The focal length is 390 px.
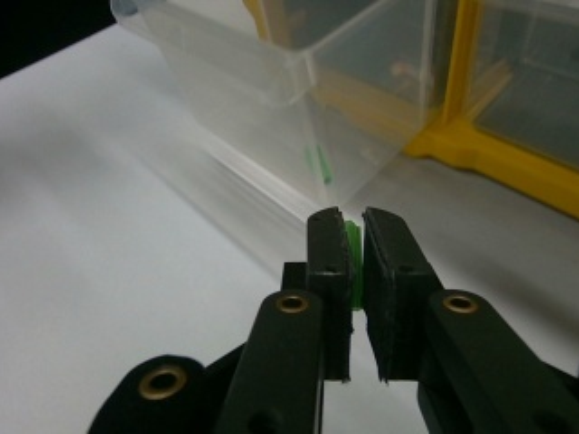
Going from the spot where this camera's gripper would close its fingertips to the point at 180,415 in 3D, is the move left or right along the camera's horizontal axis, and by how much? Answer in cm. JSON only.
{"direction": "left", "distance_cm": 3.1}

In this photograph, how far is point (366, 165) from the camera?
0.172 m

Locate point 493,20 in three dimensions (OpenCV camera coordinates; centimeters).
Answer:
(8.1, -7.8, 15.0)

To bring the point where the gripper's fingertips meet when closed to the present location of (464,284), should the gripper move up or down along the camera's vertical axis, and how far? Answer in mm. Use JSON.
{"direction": "down", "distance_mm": 21}

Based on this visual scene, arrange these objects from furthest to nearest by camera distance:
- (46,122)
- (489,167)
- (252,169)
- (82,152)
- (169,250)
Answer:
1. (46,122)
2. (82,152)
3. (252,169)
4. (169,250)
5. (489,167)

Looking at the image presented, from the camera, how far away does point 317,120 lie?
0.133 metres

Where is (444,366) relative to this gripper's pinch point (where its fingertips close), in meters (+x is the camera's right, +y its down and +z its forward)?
(0.008, 0.015, -0.051)

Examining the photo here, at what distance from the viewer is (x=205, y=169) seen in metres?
0.248

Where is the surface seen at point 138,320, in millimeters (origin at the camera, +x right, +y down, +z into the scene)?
(-71, 50, 192)

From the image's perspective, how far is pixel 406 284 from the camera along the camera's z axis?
74 mm

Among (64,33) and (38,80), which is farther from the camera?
(64,33)

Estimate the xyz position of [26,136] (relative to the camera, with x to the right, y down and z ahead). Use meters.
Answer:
(-0.198, -0.061, 0.309)

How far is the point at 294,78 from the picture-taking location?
0.372 ft

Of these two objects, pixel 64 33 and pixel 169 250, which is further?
pixel 64 33

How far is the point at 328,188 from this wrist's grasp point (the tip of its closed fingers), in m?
0.055

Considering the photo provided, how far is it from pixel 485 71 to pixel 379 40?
6.7cm

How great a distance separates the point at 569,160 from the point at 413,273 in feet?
0.458

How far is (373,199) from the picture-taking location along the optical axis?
0.207 meters

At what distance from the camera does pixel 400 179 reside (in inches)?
8.33

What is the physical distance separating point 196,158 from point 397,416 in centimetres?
18.8

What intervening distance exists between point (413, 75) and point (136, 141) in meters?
0.197

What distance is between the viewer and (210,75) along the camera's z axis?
174mm

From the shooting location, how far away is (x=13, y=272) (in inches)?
8.92

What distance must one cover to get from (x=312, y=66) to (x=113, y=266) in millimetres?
158

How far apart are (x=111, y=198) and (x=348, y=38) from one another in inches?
7.32

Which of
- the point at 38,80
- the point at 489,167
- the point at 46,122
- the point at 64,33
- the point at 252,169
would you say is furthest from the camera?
the point at 64,33

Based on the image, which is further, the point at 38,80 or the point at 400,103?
the point at 38,80
